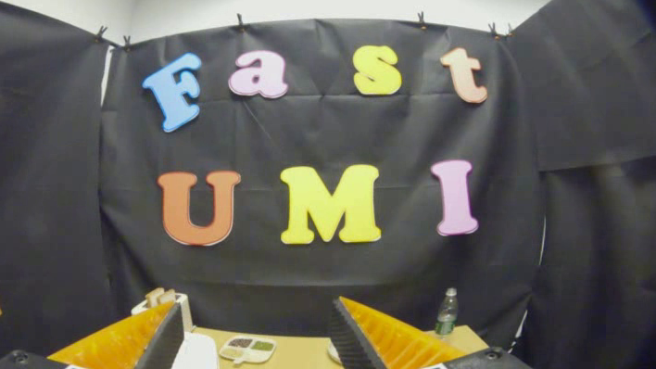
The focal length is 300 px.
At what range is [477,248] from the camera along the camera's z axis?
1.073 metres

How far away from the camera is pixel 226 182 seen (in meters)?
1.047

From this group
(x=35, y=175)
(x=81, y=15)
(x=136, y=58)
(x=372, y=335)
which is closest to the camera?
(x=372, y=335)

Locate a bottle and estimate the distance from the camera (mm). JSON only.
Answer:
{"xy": [446, 311], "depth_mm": 779}

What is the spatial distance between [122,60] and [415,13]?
1.506 meters

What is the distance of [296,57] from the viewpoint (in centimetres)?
113.2

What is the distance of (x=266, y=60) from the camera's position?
3.655 ft

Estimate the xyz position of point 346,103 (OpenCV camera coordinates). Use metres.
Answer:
(0.086, -0.355, 1.134)

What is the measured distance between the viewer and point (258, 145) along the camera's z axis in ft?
3.556

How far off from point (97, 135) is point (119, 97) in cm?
19.9

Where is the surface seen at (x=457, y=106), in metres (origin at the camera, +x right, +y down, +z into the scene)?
(0.578, -0.373, 1.173)

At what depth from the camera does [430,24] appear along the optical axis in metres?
1.243

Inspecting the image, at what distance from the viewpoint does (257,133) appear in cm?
108.8

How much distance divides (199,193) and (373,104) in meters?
0.778

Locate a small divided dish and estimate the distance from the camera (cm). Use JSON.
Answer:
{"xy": [247, 349], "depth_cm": 78.0}

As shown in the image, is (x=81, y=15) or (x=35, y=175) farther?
(x=81, y=15)

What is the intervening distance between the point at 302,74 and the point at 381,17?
688mm

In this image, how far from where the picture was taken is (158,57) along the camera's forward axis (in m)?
1.013

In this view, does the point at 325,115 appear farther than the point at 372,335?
Yes
